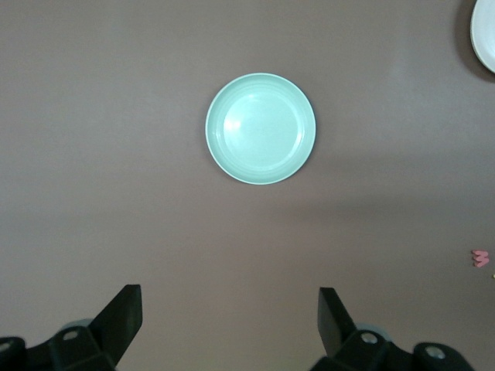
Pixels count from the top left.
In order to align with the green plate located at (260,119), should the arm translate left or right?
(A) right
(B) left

(A) right

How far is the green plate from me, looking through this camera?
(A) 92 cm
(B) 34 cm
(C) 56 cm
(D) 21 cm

(C) 56 cm

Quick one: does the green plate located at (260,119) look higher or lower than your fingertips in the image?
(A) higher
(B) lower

(A) higher

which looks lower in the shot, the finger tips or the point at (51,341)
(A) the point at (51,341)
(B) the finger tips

(A) the point at (51,341)

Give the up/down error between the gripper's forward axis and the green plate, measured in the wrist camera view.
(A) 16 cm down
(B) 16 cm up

(B) 16 cm up

